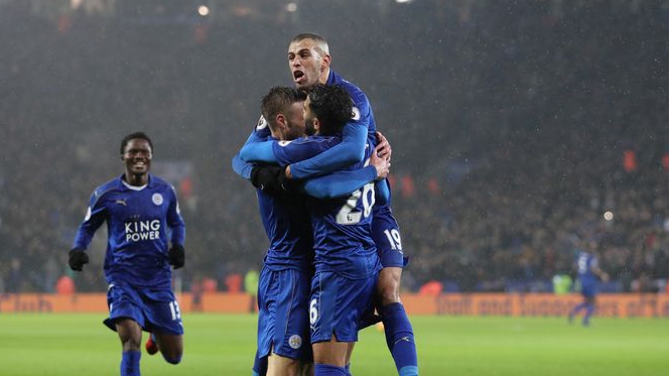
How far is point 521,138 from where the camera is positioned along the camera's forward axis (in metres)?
45.8

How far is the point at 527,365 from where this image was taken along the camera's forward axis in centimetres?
1627

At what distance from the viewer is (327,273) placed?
21.2 ft

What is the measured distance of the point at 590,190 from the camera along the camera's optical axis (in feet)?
137

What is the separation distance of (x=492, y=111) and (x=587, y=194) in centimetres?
626

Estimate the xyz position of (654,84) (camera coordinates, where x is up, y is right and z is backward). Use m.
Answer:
(3.61, 11.13, -44.54)

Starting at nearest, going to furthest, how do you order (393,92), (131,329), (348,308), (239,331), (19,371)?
1. (348,308)
2. (131,329)
3. (19,371)
4. (239,331)
5. (393,92)

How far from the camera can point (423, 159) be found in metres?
47.3

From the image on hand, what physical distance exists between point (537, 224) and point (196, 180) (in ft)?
42.6

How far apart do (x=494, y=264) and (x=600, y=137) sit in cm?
736

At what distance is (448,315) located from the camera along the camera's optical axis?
36.7 m

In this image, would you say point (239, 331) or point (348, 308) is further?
point (239, 331)

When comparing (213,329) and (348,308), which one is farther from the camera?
(213,329)

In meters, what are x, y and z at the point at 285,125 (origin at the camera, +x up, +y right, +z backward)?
(0.33, -0.26, -6.71)

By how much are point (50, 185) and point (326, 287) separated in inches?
1549

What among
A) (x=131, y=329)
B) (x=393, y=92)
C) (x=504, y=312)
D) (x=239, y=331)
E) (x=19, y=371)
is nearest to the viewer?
(x=131, y=329)

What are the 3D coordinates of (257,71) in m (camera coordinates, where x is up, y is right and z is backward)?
(4.34, -2.86, -47.25)

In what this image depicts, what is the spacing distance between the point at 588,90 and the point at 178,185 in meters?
15.0

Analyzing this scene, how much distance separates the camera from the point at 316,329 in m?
6.42

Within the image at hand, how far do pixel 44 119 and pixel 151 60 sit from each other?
4.53 meters

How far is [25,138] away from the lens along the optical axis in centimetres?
4595

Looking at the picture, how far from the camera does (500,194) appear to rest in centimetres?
4327

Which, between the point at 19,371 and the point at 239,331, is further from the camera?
the point at 239,331
